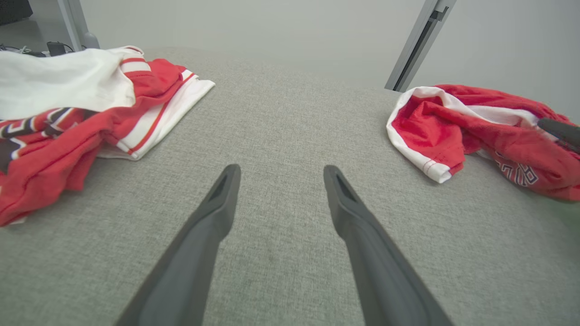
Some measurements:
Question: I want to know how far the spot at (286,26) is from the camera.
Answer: That's 63.3cm.

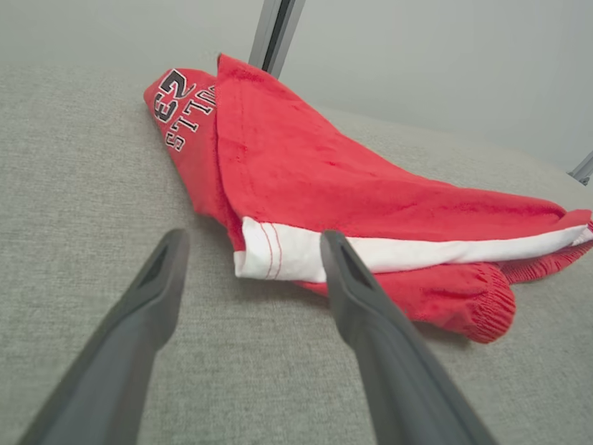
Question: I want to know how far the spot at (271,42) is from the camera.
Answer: That's 66.6cm.

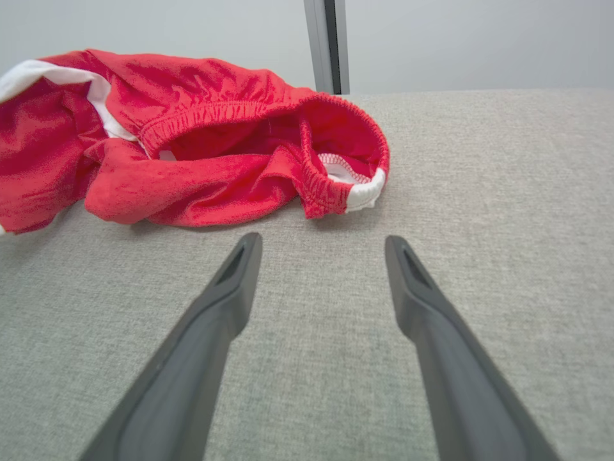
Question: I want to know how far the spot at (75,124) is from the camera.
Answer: That's 23.0cm.

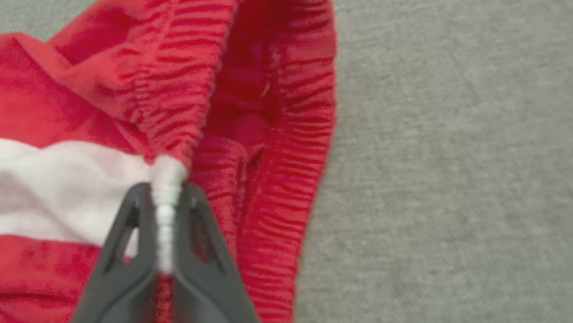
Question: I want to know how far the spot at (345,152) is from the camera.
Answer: That's 14.0cm.

